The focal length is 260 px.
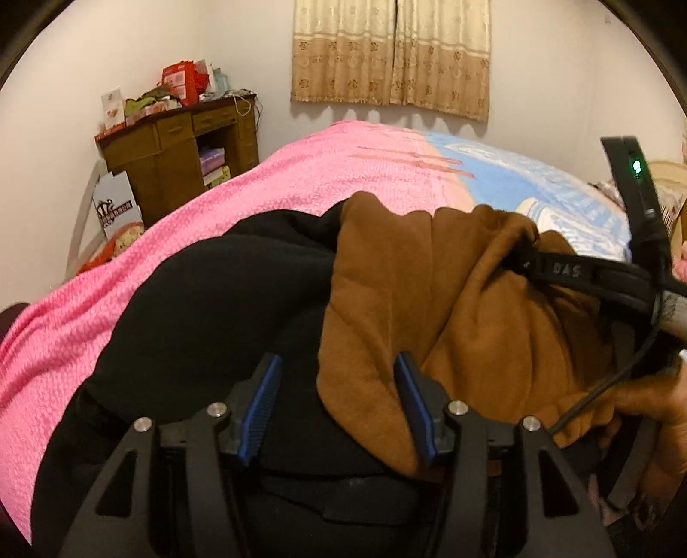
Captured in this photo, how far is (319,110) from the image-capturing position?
1589mm

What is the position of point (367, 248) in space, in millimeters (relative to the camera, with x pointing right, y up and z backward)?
(18, 23, -141)

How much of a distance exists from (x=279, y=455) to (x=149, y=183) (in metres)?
1.48

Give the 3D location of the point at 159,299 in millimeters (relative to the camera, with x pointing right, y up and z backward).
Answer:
(-96, -4, -121)

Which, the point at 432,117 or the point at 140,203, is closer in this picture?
the point at 140,203

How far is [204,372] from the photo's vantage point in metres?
0.11

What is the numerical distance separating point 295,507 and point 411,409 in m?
0.06

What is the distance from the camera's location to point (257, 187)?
31.6 centimetres

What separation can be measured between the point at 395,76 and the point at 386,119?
347 millimetres

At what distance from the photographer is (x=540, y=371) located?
4.44 inches

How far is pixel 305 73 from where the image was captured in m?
1.37

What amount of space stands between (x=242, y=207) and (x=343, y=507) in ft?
0.92

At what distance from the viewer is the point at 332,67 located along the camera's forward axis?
1.32 m

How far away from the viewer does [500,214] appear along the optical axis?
178 millimetres

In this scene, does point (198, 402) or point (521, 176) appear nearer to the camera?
point (198, 402)

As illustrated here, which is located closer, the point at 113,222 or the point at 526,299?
the point at 526,299

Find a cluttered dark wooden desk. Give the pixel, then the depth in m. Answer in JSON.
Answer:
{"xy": [180, 146], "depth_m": 1.041}

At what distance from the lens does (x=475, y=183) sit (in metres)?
0.41

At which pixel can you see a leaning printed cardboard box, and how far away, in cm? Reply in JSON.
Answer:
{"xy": [116, 206], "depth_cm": 103.7}
